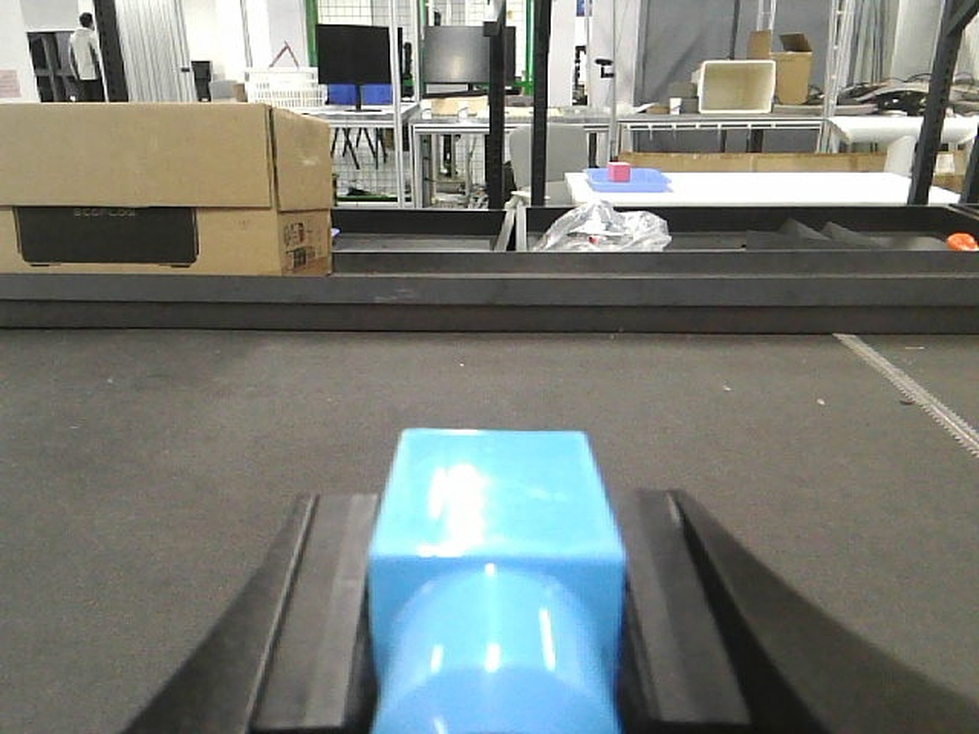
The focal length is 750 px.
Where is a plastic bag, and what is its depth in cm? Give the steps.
Position in the image: (592, 228)
Endpoints: (551, 226), (667, 226)
Size in pixels = 667 - 551 = 116 px
Actual size ≈ 26.3 cm
Distance from the camera = focal length * actual size / size in pixels = 750 * 26.3 / 116 = 170.0 cm
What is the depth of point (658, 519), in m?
0.105
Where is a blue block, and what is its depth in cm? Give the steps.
Position in the image: (497, 566)
Endpoints: (369, 581), (623, 581)
Size in pixels = 623 - 369 = 254 px
Actual size ≈ 2.9 cm
Distance from the camera = focal length * actual size / size in pixels = 750 * 2.9 / 254 = 8.6 cm
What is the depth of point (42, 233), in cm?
101.5
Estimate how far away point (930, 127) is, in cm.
210.9
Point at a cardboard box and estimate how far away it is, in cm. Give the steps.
Position in the image: (211, 190)
Endpoints: (166, 104), (166, 271)
Size in pixels = 271 - 104 = 167 px
Actual size ≈ 21.6 cm
Distance from the camera = focal length * actual size / size in pixels = 750 * 21.6 / 167 = 97.0 cm
